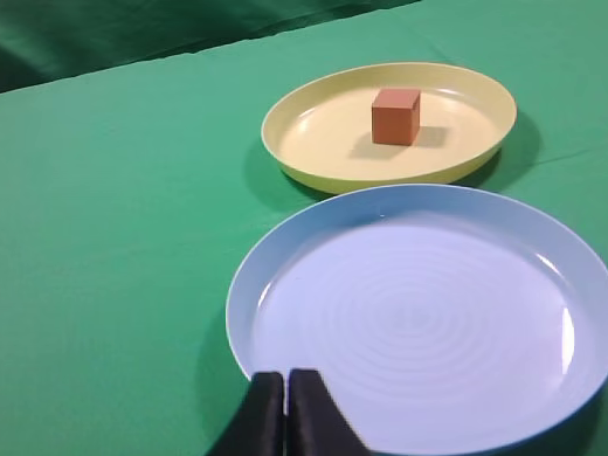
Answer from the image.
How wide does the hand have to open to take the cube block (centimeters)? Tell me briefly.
The cube block measures 3.6 cm across.
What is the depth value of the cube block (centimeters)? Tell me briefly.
From the viewpoint of this photo, the cube block is 45.0 cm away.
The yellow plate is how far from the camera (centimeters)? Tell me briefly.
In this image, the depth of the yellow plate is roughly 46.0 cm.
